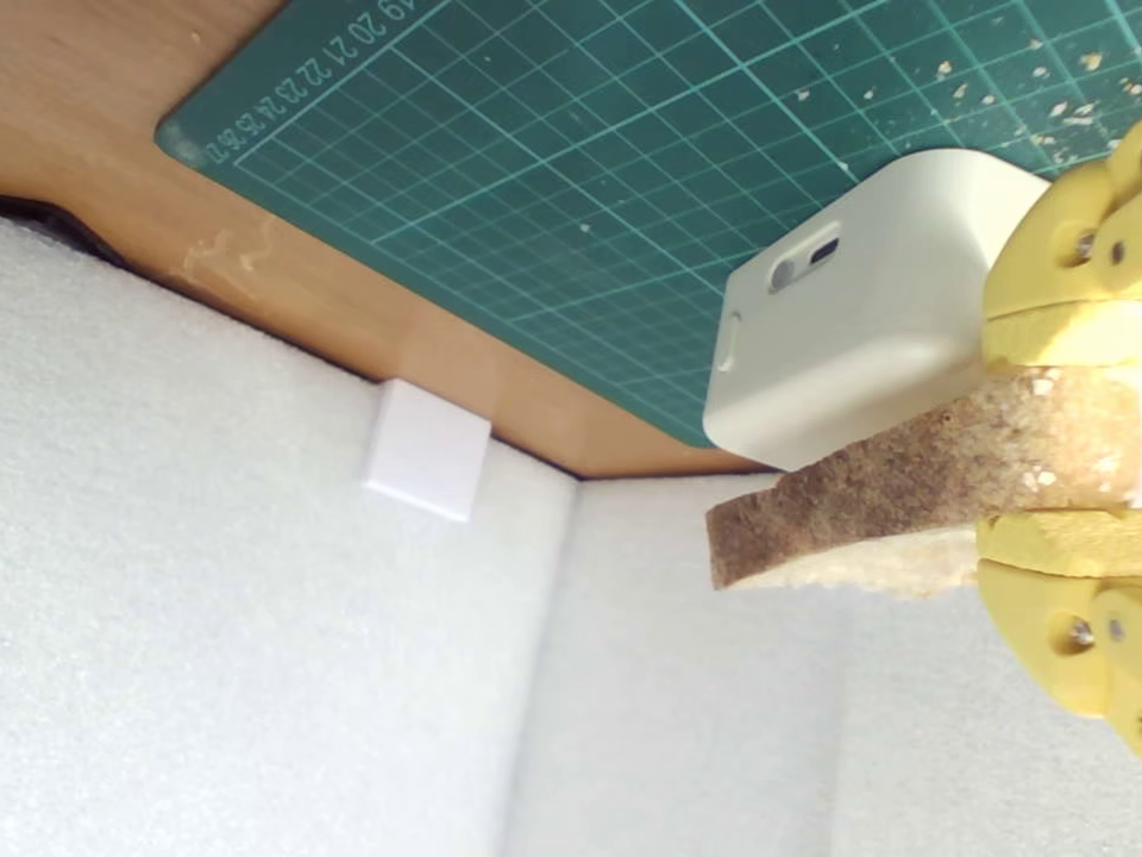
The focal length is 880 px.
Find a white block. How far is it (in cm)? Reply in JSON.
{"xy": [427, 436], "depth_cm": 52.0}
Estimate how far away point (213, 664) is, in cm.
44.2
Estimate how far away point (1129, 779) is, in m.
0.336
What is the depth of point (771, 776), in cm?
43.9
